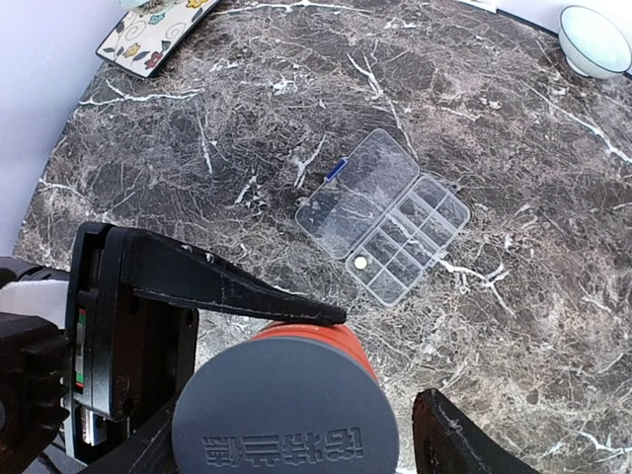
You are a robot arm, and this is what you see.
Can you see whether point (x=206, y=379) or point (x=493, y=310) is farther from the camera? Point (x=493, y=310).
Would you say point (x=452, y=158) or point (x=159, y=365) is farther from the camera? Point (x=452, y=158).
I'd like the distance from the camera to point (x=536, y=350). 28.3 centimeters.
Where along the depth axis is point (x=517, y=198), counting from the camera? 31.5 centimeters.
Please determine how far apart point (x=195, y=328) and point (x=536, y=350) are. 32.9 centimeters.
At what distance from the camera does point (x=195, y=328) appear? 15.0 centimeters.
